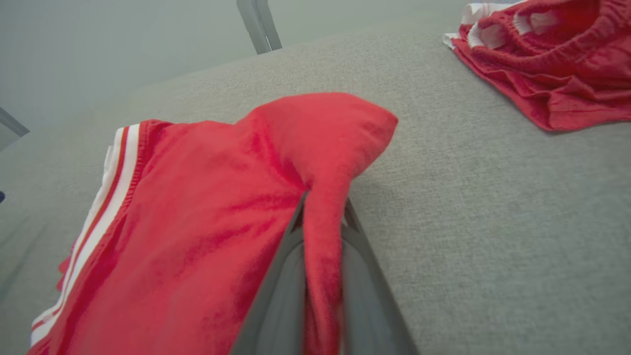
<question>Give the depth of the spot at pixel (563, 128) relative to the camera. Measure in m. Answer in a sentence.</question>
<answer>Along the camera's viewing axis, the spot at pixel (563, 128) is 0.145 meters out.</answer>
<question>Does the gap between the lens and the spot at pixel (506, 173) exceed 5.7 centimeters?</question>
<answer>Yep.</answer>
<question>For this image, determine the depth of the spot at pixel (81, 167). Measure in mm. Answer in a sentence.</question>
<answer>The spot at pixel (81, 167) appears at a camera distance of 259 millimeters.</answer>
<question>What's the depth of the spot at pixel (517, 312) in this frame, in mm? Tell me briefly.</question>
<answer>The spot at pixel (517, 312) sits 102 millimeters from the camera.</answer>
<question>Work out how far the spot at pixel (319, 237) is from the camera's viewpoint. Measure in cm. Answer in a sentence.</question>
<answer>In this image, the depth of the spot at pixel (319, 237) is roughly 7.6 centimeters.</answer>
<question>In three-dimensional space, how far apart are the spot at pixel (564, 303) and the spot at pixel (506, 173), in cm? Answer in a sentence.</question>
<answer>In the real scene, the spot at pixel (564, 303) and the spot at pixel (506, 173) are separated by 7.0 centimeters, point to point.</answer>
